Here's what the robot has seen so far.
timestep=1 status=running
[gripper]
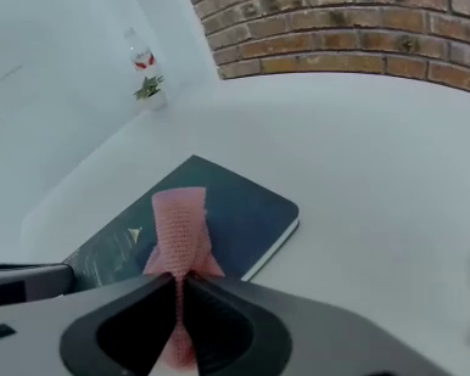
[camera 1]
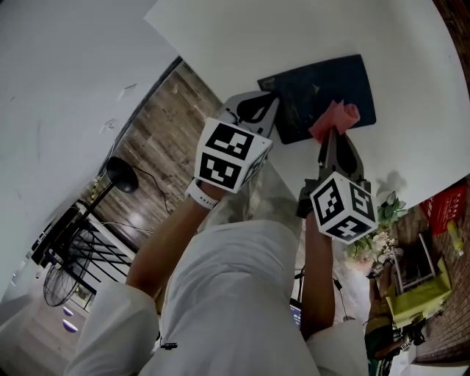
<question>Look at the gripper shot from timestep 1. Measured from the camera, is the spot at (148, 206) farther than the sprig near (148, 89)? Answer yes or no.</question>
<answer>no</answer>
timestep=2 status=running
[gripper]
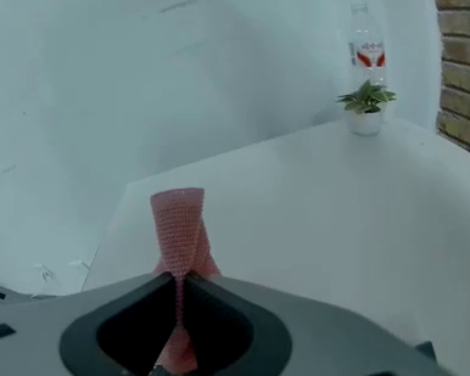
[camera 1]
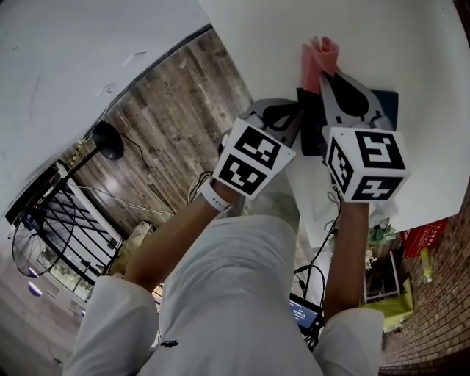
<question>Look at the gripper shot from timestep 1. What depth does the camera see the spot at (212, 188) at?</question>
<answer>About 0.172 m from the camera.</answer>
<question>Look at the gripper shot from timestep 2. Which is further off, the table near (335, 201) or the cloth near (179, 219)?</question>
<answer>The table, by depth.</answer>
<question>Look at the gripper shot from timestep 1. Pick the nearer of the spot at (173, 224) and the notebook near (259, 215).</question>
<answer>That would be the spot at (173, 224).</answer>
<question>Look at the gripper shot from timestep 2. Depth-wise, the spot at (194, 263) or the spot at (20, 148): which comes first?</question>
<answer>The nearer one is the spot at (194, 263).</answer>
